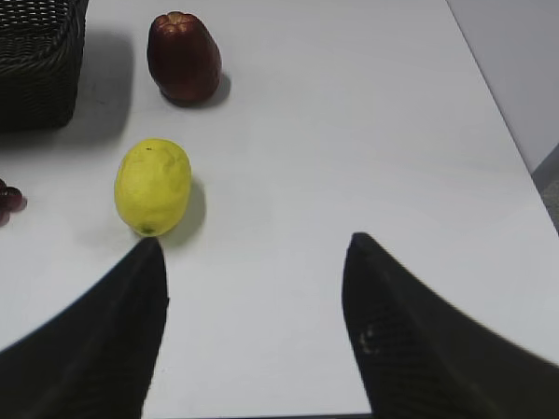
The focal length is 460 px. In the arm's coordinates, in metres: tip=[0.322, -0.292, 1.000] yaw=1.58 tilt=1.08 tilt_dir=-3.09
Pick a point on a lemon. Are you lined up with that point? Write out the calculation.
Lemon: pixel (153, 184)
Spot straight below the gripper: (277, 417)
Error right in the picture ≈ -0.076 m
Error up in the picture ≈ 0.131 m
Picture right, in the arm's axes = (cos(yaw), sin(yaw)) = (cos(1.58), sin(1.58)) = (-0.009, 1.000)
Picture up, in the arm's axes = (-sin(yaw), cos(yaw)) = (-1.000, -0.009)
Move = error right * picture right + error up * picture up = -0.076 * (-0.009, 1.000) + 0.131 * (-1.000, -0.009) = (-0.130, -0.077) m
New position = tip + move = (0.322, -0.292) + (-0.130, -0.077) = (0.192, -0.369) m
Distance to move = sqrt((-0.130)^2 + (-0.077)^2) = 0.151 m
Lined up (within 0.02 m)? 0.151 >= 0.02, so no
